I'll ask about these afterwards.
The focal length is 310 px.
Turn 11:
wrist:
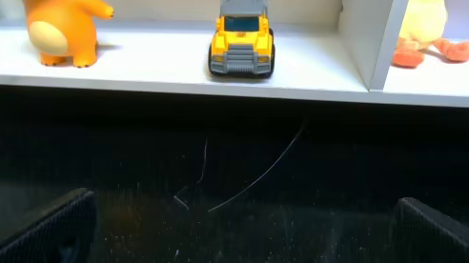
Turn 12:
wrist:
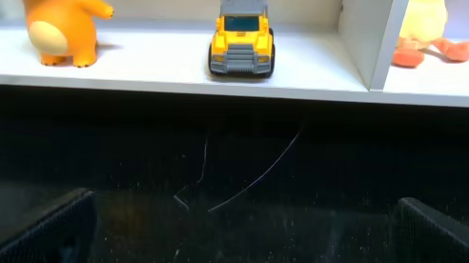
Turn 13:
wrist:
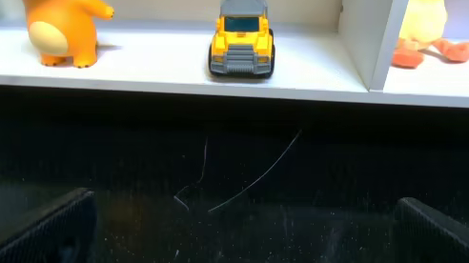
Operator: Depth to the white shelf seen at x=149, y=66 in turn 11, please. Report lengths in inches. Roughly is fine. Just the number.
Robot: 13
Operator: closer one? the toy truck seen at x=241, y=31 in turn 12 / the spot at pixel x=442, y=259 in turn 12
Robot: spot at pixel x=442, y=259 in turn 12
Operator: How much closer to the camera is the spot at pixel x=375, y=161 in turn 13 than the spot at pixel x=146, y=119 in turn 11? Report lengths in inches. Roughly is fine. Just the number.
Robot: 3
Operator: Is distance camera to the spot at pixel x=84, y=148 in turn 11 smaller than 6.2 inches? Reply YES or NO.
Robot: NO
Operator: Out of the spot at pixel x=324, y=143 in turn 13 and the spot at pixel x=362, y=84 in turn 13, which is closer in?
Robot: spot at pixel x=362, y=84 in turn 13
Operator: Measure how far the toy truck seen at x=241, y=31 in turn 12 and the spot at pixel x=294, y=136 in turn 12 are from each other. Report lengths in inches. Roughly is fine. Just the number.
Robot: 6
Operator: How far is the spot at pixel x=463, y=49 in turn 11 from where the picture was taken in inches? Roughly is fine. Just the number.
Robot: 13
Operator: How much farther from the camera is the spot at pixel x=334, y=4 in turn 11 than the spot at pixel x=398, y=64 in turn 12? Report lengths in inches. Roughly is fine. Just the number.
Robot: 4
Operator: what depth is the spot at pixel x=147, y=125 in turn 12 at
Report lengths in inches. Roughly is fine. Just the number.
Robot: 16
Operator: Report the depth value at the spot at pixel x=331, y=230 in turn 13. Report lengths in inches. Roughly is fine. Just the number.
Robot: 11
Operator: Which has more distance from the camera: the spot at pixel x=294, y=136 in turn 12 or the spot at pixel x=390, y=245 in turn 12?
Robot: spot at pixel x=294, y=136 in turn 12
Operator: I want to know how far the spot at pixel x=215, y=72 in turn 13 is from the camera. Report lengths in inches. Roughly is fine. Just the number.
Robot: 11
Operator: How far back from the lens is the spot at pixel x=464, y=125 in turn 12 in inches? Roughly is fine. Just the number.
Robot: 15
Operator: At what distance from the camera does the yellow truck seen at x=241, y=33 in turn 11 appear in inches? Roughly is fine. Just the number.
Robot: 11
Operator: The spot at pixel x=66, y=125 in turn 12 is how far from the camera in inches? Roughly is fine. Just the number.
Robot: 16
